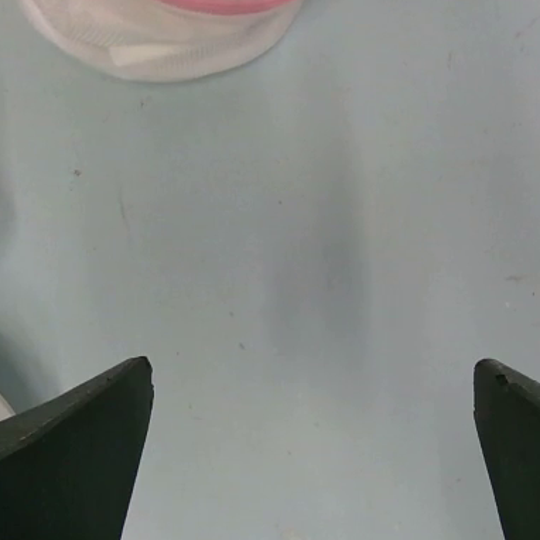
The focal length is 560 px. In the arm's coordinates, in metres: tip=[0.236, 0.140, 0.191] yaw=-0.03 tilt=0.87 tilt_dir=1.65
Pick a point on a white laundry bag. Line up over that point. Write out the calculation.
White laundry bag: pixel (140, 23)
Going straight down, the gripper lands at: (353, 330)
Error right in the picture ≈ -0.102 m
Error up in the picture ≈ 0.156 m
Picture right, in the arm's axes = (cos(yaw), sin(yaw)) = (cos(-0.03), sin(-0.03)) = (1.000, -0.030)
Picture up, in the arm's axes = (-sin(yaw), cos(yaw)) = (0.030, 1.000)
Move = error right × picture right + error up × picture up = -0.102 × (1.000, -0.030) + 0.156 × (0.030, 1.000) = (-0.097, 0.159) m
Target = tip + move = (0.236, 0.140) + (-0.097, 0.159) = (0.139, 0.299) m
Distance to move = √((-0.097)² + 0.159²) = 0.186 m
Lined up already (within 0.02 m)? 0.186 ≥ 0.02, so no
